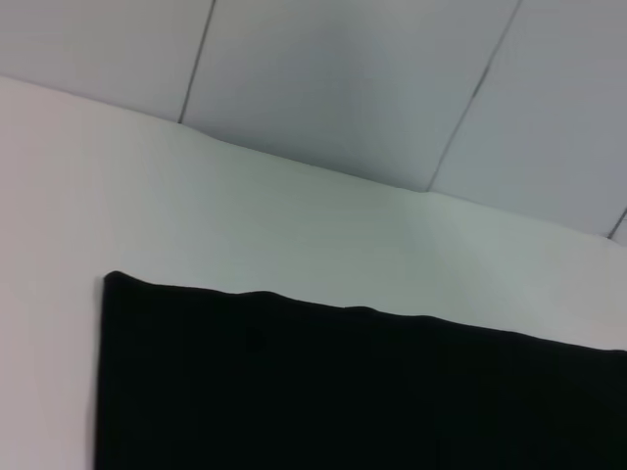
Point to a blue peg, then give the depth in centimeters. This image doesn't seem to have a blue peg in it.
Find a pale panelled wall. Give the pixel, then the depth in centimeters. (x=372, y=87), 75 centimeters
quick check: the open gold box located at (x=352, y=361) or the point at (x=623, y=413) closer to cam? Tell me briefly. I don't see the open gold box anywhere in the frame.
